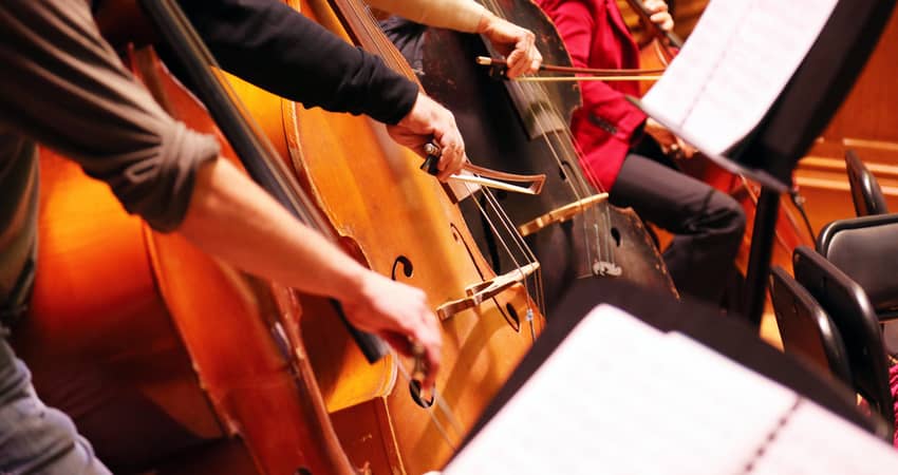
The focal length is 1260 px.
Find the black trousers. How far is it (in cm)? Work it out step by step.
Location: (686, 221)
Edges: (630, 154), (729, 281)
Apparent size = sqrt((729 - 630)^2 + (281 - 154)^2) = 161 px
True size ≈ 38.5 cm
Distance = focal length * true size / apparent size = 1260 * 38.5 / 161 = 301.3 cm
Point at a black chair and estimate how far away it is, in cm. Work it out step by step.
Location: (852, 328)
Edges: (805, 246), (890, 442)
Apparent size = sqrt((890 - 805)^2 + (442 - 246)^2) = 214 px
True size ≈ 32.1 cm
Distance = focal length * true size / apparent size = 1260 * 32.1 / 214 = 189.0 cm
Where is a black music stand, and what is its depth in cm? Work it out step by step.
Location: (685, 323)
Edges: (545, 329), (884, 421)
Apparent size = sqrt((884 - 545)^2 + (421 - 329)^2) = 351 px
True size ≈ 37.3 cm
Distance = focal length * true size / apparent size = 1260 * 37.3 / 351 = 133.9 cm
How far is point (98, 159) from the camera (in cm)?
126.6
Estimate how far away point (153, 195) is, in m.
1.273
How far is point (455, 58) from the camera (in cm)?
242.6
